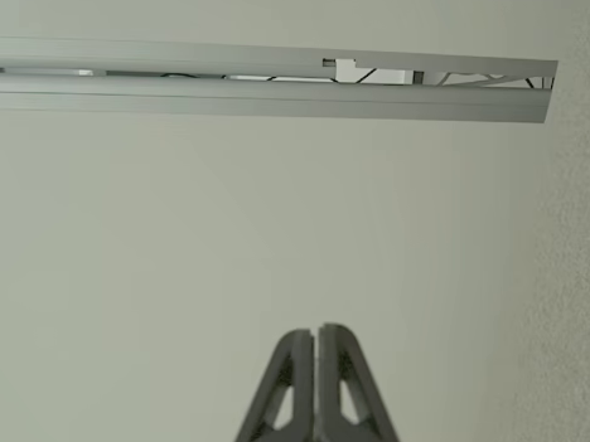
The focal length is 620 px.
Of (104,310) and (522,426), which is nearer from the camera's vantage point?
(522,426)

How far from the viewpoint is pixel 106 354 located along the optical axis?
0.81 metres

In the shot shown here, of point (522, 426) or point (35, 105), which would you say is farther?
point (35, 105)

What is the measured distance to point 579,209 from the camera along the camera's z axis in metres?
0.31

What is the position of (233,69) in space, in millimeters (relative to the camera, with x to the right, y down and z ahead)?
(-64, -157, 670)

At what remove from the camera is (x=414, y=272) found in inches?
30.42

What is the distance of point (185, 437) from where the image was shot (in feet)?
2.83

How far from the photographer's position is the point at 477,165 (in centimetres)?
72.0

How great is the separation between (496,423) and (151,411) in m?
0.55

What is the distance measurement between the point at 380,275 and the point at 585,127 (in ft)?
1.57

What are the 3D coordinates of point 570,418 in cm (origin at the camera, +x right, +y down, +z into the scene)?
(13.5, 9.6, 29.2)

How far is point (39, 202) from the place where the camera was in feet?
2.36

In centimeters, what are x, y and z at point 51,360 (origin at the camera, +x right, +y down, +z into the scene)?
(-31.8, 18.2, 80.2)

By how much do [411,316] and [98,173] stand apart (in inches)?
16.51

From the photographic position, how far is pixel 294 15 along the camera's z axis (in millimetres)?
662

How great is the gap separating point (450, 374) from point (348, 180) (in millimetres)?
314

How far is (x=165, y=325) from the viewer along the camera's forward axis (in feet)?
2.60

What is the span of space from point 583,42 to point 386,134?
38.2cm

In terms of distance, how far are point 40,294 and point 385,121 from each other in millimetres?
462

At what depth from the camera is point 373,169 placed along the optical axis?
72.3cm

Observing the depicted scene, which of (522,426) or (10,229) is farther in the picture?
(10,229)
